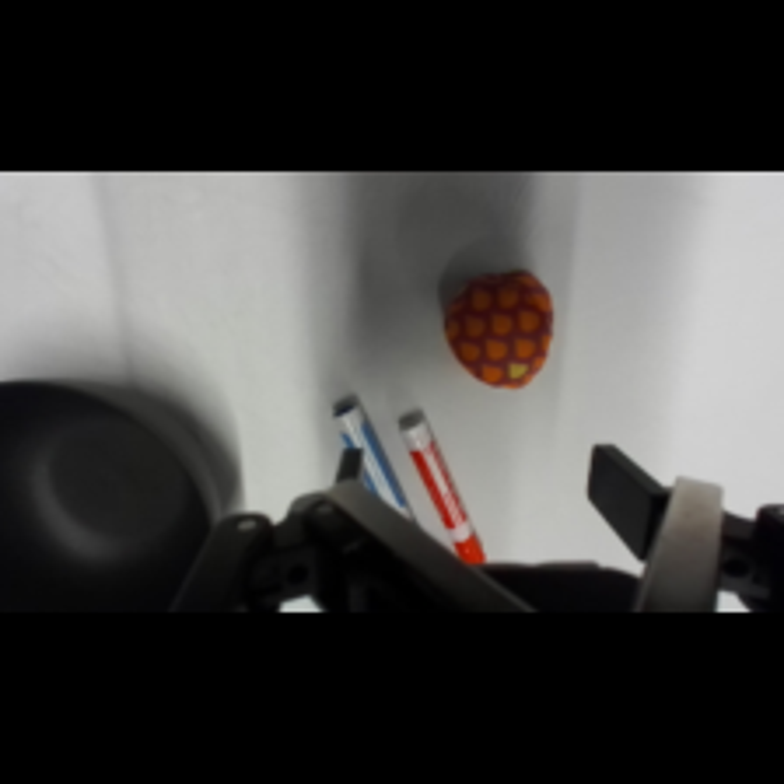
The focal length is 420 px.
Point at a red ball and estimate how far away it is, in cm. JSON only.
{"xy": [498, 327], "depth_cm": 21.8}
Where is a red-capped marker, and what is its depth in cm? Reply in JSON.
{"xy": [439, 491], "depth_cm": 28.4}
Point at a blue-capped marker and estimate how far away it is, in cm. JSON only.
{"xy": [372, 460], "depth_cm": 27.7}
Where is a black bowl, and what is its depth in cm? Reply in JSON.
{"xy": [96, 498], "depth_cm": 28.9}
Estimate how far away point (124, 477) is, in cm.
28.6
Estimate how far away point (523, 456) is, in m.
0.29
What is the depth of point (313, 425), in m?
0.28
